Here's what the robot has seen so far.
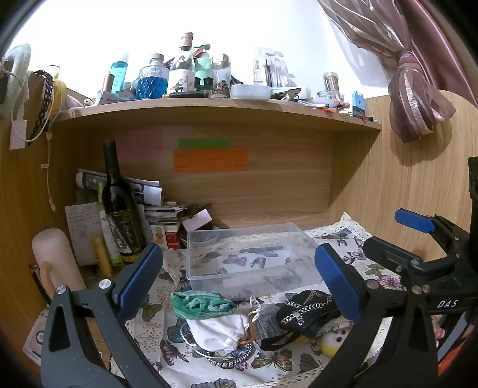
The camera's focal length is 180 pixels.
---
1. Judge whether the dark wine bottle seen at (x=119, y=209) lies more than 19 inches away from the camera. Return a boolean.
False
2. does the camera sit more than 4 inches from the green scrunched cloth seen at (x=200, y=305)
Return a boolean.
True
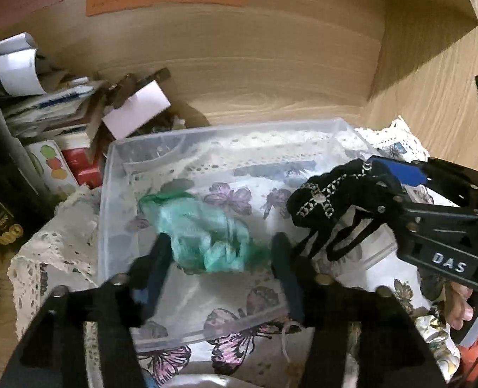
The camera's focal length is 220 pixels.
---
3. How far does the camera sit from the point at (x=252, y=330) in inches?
5.6
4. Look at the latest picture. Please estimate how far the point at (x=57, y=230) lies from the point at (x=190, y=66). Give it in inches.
9.8
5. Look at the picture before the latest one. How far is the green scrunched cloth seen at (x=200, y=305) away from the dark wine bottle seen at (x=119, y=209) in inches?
9.0
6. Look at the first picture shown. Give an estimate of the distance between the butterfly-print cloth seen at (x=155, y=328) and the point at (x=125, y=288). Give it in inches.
8.9
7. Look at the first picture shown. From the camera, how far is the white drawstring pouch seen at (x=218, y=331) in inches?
7.3
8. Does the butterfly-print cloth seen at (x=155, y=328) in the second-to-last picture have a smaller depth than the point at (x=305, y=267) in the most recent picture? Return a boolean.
False
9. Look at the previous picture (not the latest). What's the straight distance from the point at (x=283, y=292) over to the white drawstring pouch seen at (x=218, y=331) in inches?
6.5
